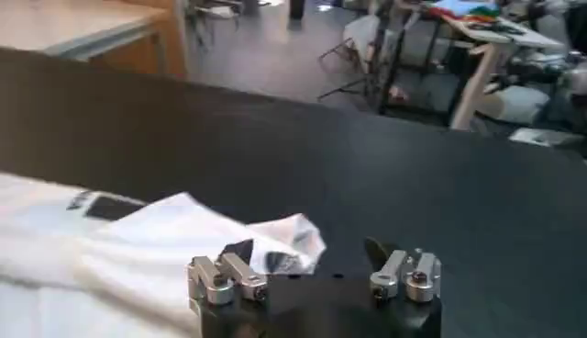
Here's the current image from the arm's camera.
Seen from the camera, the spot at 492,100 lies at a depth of 233.8 cm.
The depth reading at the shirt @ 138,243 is 29.0 cm.
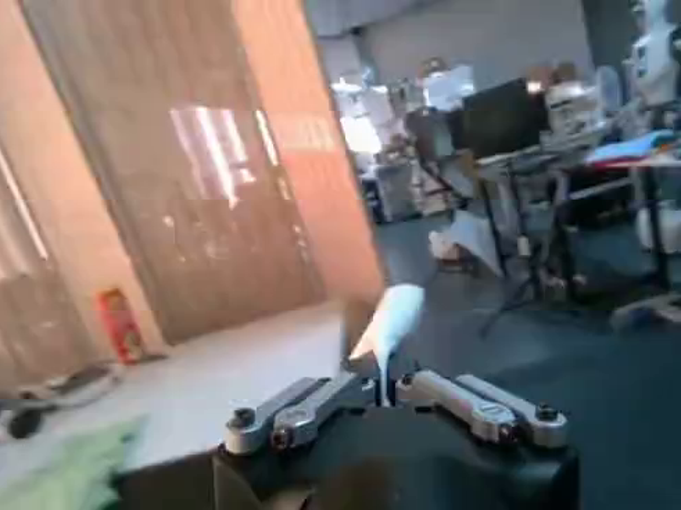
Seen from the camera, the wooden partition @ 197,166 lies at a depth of 137.9 cm.
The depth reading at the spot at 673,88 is 258.9 cm.
